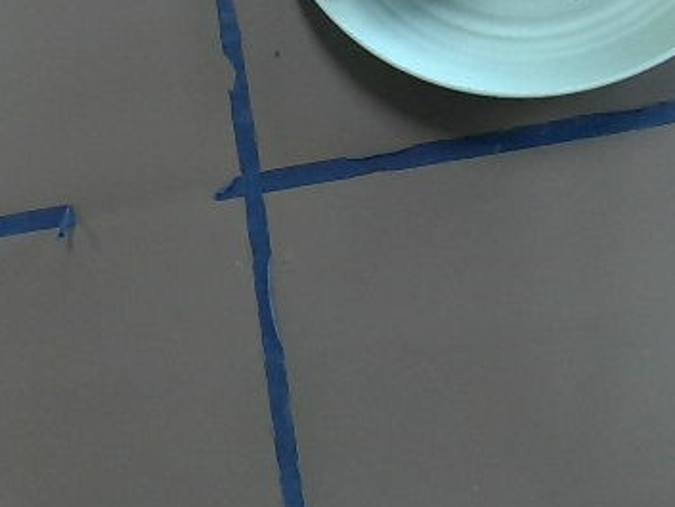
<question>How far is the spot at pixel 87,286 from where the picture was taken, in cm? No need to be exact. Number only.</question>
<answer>44</answer>
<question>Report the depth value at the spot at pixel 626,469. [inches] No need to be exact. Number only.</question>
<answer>15</answer>
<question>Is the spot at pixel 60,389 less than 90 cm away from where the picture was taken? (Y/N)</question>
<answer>Y</answer>
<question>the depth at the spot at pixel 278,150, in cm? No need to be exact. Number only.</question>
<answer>41</answer>
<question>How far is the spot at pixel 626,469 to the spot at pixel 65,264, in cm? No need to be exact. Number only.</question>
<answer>28</answer>
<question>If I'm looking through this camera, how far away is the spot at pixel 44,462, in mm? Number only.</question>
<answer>447</answer>
